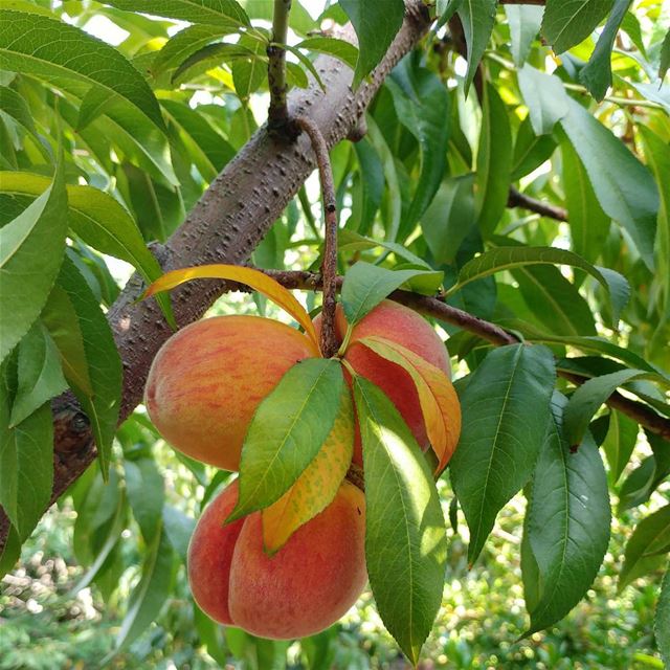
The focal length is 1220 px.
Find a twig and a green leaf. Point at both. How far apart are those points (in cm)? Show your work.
Twig: pixel (329, 233), depth ≈ 50.6 cm
Green leaf: pixel (400, 521), depth ≈ 43.5 cm
Difference in the image plane ≈ 11.1 cm
Depth difference = 50.6 - 43.5 = 7.1 cm
Straight-line distance = √(difference in the image plane² + depth difference²) = √(11.1² + 7.1²) = 13.2 cm
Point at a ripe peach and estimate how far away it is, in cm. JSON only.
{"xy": [285, 574], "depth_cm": 48.0}
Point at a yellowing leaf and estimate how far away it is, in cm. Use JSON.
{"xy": [242, 278], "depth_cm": 48.8}
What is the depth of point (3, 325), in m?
0.373
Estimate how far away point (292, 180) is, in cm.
62.6
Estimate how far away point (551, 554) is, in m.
0.504
